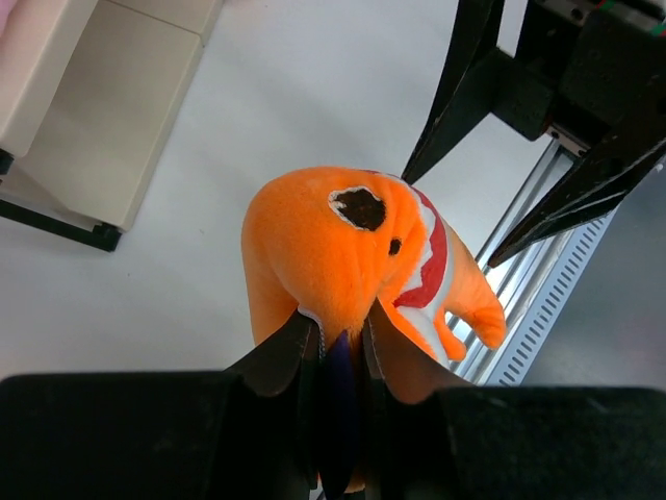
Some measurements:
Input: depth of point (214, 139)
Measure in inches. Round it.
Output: 18 inches
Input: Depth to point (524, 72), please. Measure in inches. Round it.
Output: 9 inches
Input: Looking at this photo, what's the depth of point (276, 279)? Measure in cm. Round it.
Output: 13 centimeters
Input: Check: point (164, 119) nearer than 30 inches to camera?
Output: yes
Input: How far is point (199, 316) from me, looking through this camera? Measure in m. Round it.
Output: 0.43 meters
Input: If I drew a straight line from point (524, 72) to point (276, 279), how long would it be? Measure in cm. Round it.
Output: 19 centimeters
